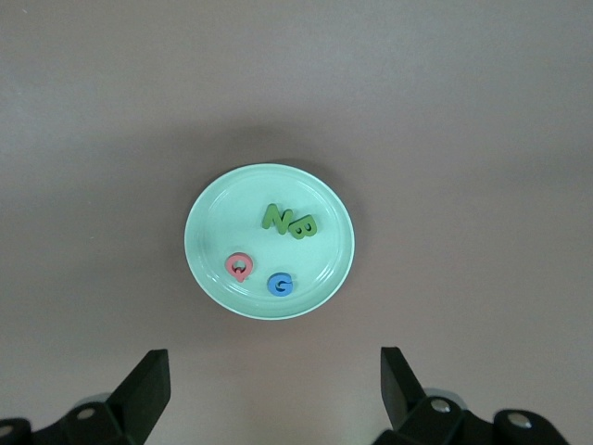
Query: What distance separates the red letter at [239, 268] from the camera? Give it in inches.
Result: 17.7 inches
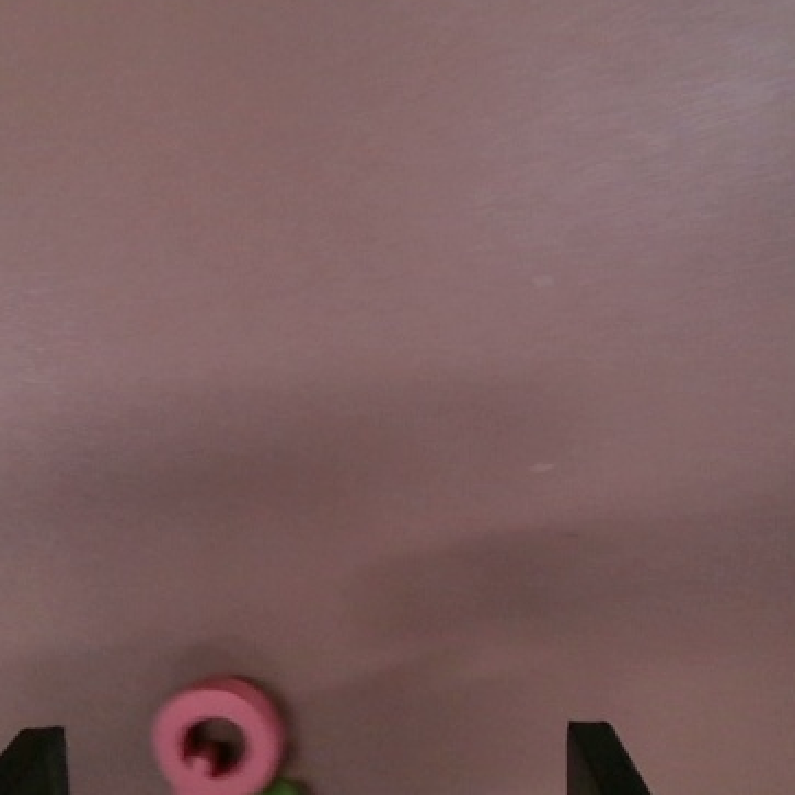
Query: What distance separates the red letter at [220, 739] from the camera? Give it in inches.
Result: 9.0 inches
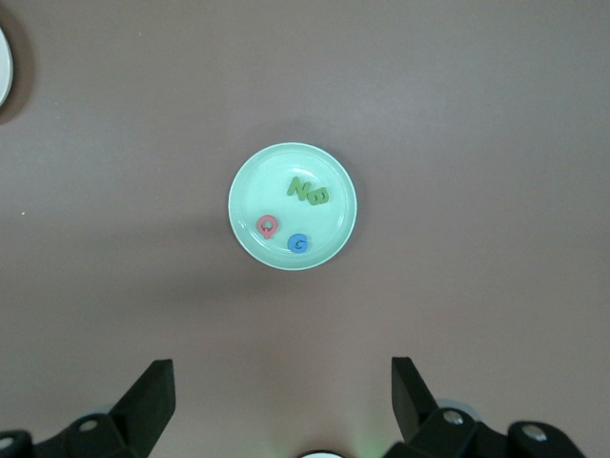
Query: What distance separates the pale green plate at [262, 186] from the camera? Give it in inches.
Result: 23.0 inches
